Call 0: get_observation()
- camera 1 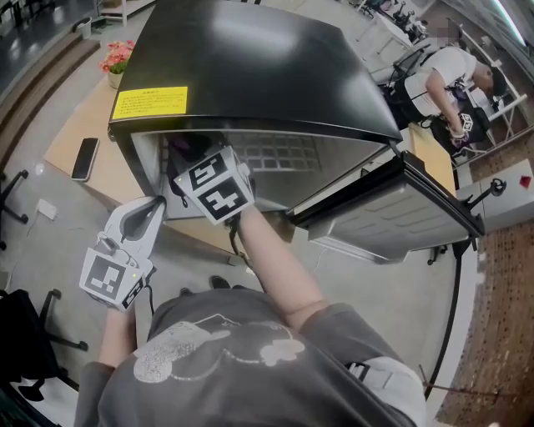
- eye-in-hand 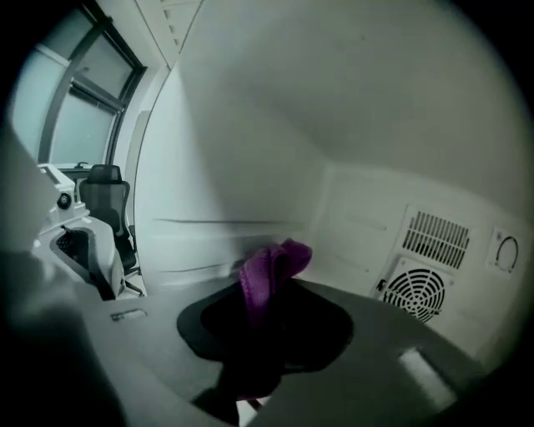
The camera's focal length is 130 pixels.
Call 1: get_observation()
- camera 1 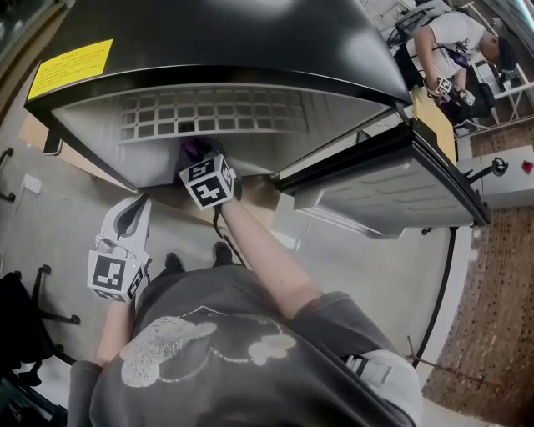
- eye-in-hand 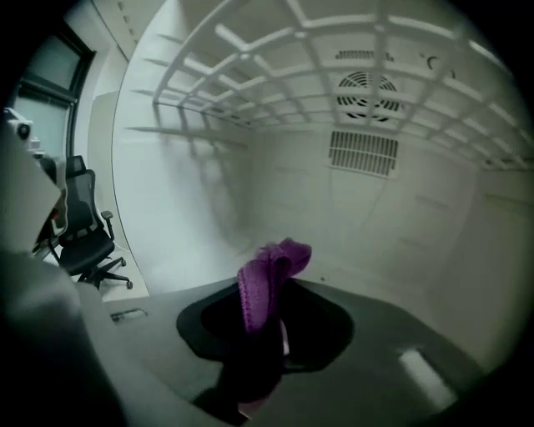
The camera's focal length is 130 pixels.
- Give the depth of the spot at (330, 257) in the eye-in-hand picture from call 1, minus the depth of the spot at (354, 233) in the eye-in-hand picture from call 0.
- 0.030 m
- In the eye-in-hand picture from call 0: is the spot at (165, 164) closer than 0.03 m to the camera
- no
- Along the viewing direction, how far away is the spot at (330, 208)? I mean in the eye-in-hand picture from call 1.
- approx. 0.167 m
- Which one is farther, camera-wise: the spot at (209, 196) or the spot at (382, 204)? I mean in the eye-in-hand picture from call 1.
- the spot at (209, 196)
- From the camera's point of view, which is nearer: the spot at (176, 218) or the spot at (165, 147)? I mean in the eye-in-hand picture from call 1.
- the spot at (165, 147)
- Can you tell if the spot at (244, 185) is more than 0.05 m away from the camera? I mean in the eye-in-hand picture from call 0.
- yes
